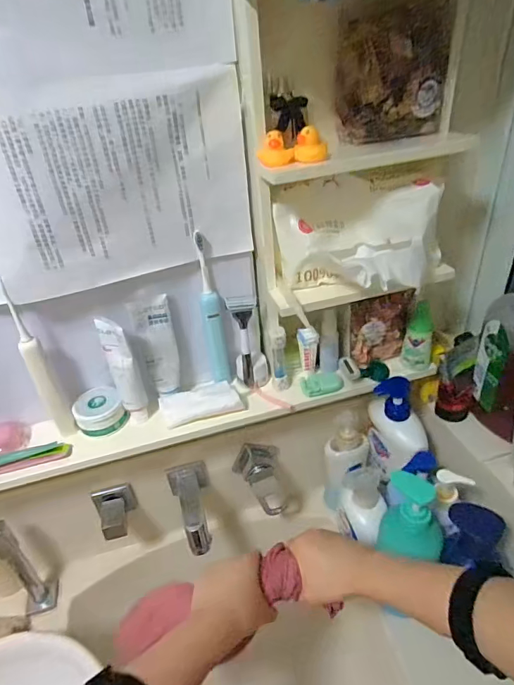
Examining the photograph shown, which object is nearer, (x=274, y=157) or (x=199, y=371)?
(x=274, y=157)

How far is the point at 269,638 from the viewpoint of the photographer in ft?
2.24

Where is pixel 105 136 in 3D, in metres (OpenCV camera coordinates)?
(-0.155, -0.211, 0.426)

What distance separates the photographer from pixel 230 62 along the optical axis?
440mm

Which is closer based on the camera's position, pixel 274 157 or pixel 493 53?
pixel 274 157

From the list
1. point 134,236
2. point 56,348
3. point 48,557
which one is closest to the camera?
point 134,236

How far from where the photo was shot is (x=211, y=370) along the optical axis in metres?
0.62

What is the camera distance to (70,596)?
0.65m

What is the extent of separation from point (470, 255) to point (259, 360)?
1.227 ft

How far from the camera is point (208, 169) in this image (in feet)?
1.58

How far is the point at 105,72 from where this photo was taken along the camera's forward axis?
40.9 centimetres

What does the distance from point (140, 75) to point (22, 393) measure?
0.43m

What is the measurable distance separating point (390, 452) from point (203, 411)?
11.43 inches

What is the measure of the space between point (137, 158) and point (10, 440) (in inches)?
15.69

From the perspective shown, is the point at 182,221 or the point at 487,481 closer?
the point at 182,221

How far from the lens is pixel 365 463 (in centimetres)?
70.7

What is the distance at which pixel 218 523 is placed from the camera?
745 millimetres

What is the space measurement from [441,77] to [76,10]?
14.58 inches

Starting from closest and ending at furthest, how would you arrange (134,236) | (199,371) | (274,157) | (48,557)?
(274,157)
(134,236)
(199,371)
(48,557)

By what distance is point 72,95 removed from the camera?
40.4 centimetres

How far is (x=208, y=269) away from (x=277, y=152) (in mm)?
173

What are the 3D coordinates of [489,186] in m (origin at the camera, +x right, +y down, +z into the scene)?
(0.328, -0.222, 0.614)

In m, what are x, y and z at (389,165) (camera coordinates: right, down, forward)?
(0.159, -0.215, 0.519)
